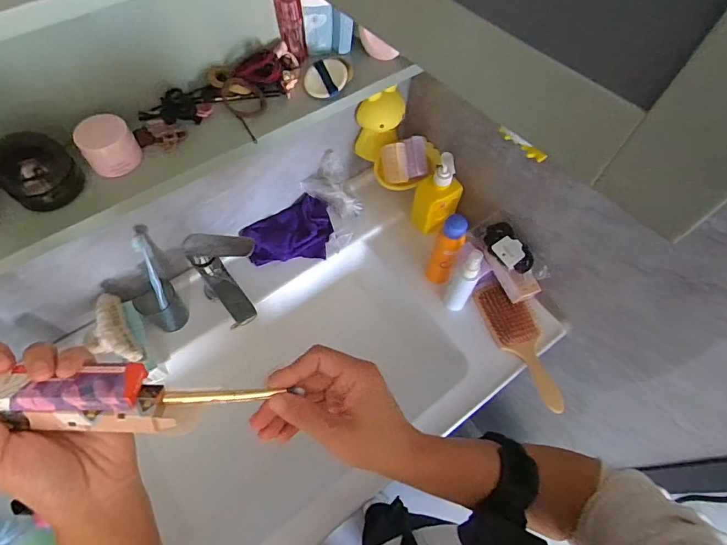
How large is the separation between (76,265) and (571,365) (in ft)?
2.814

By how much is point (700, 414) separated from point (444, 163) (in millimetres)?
539

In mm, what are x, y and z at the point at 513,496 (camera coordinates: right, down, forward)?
(119, 178, 338)

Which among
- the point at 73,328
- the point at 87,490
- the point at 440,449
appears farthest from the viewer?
the point at 73,328

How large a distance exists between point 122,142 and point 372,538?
43.44 inches

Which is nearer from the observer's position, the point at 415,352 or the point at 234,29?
the point at 234,29

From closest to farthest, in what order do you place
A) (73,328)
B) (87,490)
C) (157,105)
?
(87,490) → (157,105) → (73,328)

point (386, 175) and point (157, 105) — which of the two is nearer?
point (157, 105)

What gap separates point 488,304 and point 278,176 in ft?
1.405

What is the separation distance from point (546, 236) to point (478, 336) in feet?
0.659

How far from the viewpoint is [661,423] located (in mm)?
704

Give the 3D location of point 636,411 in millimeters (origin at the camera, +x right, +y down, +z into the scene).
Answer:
(471, 240, 735)

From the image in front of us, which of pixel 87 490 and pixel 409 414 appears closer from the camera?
pixel 87 490

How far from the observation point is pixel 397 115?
0.746 meters

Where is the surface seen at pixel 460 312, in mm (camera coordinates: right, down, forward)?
(169, 70, 746)

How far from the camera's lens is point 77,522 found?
26.7 cm

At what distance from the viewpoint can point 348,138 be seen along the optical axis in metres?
0.765

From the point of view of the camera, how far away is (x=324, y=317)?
85.7 centimetres

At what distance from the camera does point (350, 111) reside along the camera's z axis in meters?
0.727

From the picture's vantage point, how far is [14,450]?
0.821ft

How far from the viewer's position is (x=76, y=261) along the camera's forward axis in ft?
1.989

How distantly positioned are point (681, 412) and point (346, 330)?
575 mm

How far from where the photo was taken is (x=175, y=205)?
2.089ft
